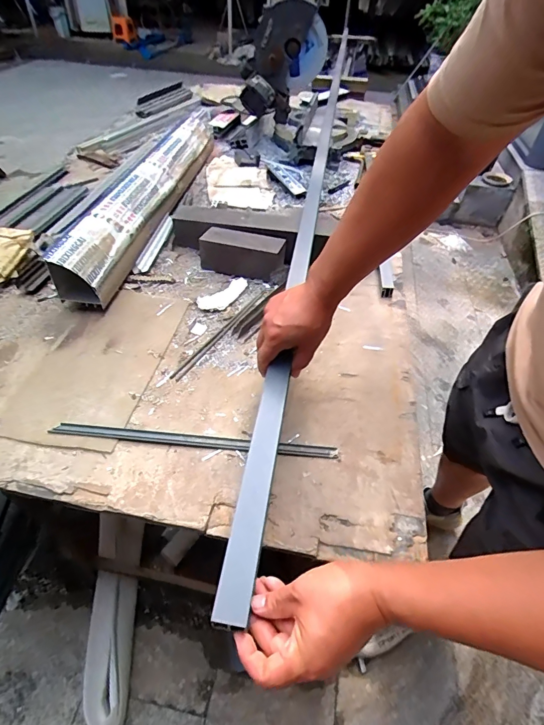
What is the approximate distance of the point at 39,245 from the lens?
3.293 feet

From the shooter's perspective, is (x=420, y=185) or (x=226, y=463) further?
(x=226, y=463)

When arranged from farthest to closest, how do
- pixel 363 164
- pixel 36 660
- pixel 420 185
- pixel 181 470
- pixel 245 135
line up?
pixel 245 135
pixel 363 164
pixel 36 660
pixel 181 470
pixel 420 185

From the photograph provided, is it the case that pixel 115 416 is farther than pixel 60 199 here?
No

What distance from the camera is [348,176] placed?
1.453 metres

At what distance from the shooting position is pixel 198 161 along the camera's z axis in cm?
141.9

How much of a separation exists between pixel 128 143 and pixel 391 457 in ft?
5.465

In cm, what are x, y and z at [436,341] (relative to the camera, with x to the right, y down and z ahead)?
(78.5, -9.9, 188.4)

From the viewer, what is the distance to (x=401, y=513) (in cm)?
54.3

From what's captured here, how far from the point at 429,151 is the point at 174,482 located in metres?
0.516

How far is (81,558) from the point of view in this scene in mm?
964

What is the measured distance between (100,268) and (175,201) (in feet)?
1.628

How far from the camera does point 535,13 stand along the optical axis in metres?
0.262

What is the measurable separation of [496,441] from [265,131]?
167.4cm

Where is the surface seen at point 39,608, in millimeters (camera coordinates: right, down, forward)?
(-631, 669, 1076)

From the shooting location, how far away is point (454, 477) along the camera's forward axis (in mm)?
1023

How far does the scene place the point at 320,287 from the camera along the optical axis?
1.760 ft

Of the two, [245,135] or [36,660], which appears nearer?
[36,660]

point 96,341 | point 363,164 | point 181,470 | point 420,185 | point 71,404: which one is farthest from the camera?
point 363,164

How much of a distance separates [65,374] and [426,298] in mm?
1927

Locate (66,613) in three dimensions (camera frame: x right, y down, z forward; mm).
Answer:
(-548, 673, 1059)

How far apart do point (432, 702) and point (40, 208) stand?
166.1 centimetres

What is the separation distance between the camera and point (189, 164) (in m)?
1.349
